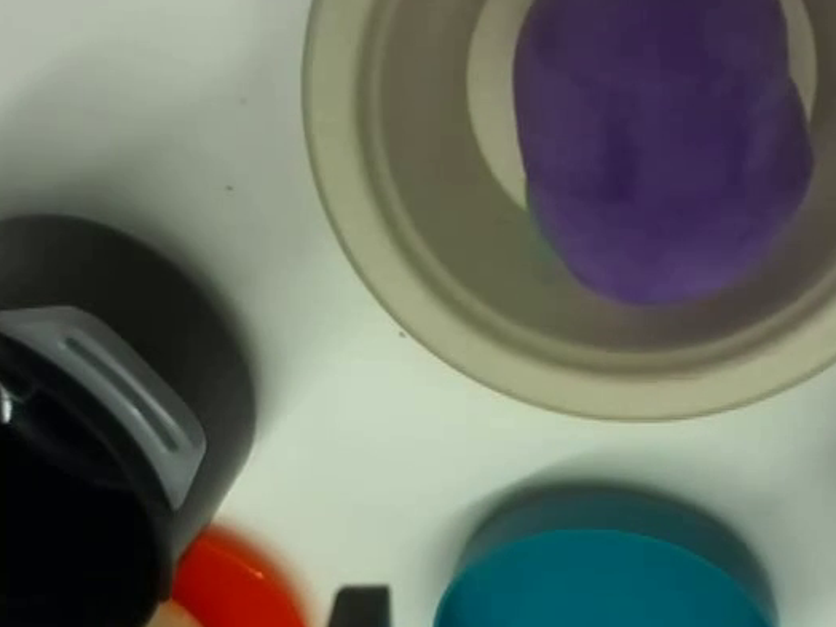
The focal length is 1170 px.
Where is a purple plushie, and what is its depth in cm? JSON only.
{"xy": [661, 114], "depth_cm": 24.7}
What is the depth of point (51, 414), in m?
0.377
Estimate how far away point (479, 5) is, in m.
0.292
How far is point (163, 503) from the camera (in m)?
0.299
